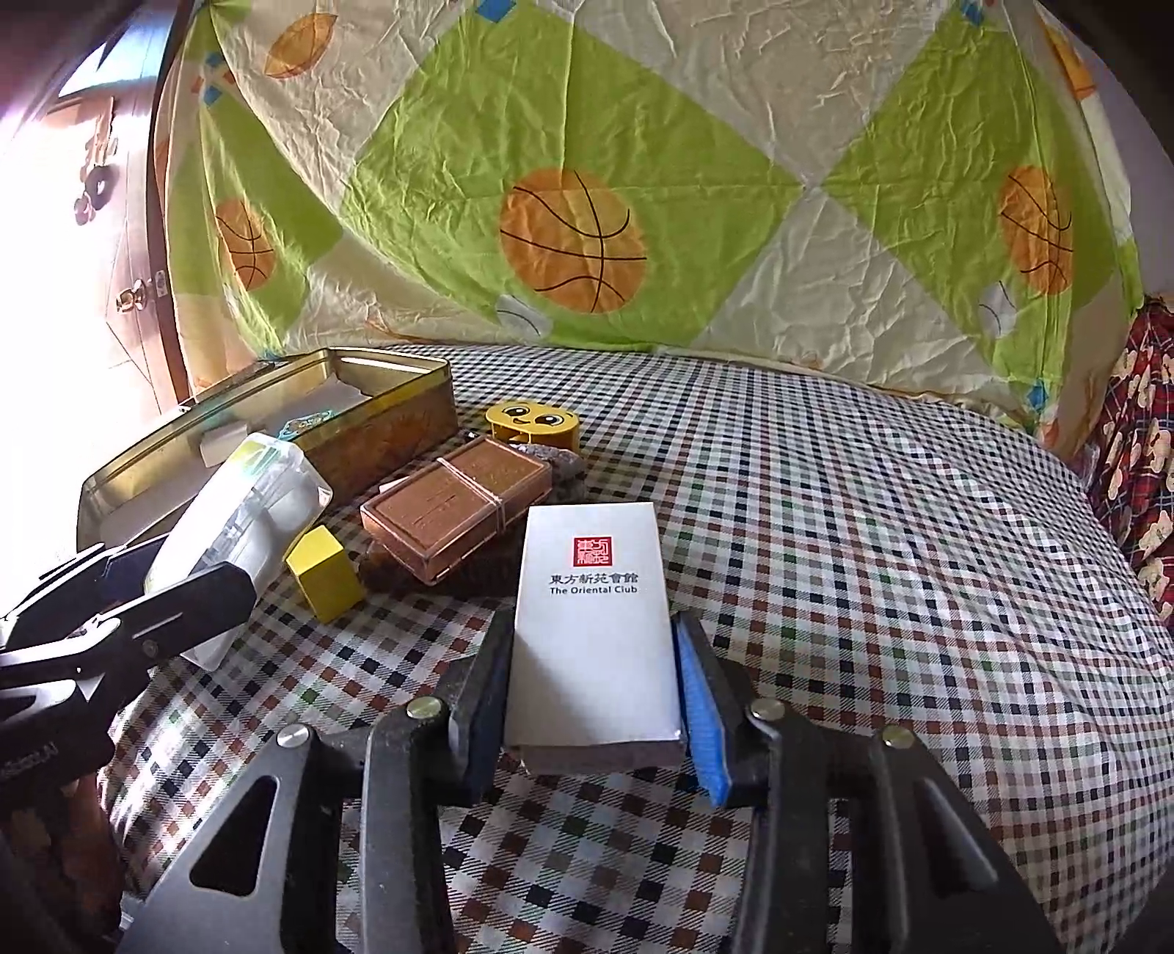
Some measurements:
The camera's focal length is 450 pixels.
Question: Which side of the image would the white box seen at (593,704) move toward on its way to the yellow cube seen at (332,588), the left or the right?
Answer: left

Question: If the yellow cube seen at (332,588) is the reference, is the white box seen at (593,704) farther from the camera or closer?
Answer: closer

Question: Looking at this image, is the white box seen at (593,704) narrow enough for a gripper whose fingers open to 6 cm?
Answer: yep

